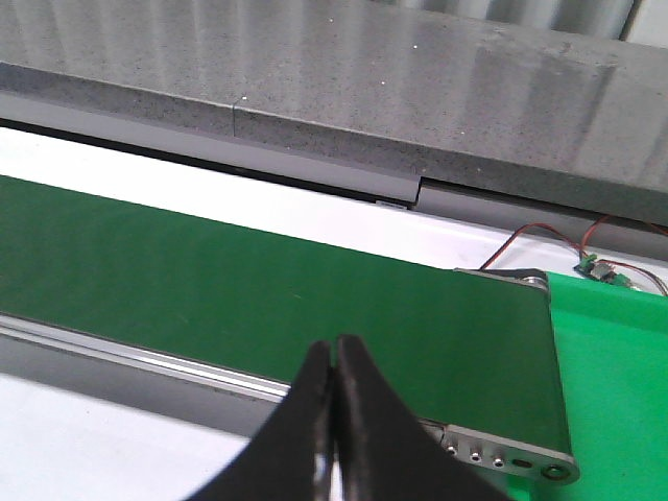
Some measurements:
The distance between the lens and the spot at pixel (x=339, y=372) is 9.5 cm.
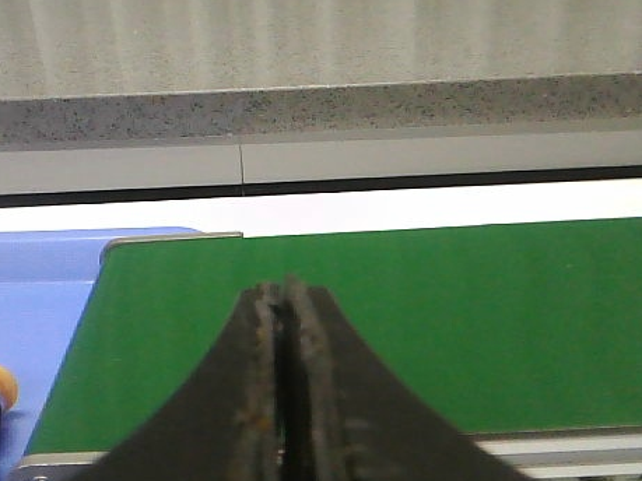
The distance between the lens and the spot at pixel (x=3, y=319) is 42.7 cm.
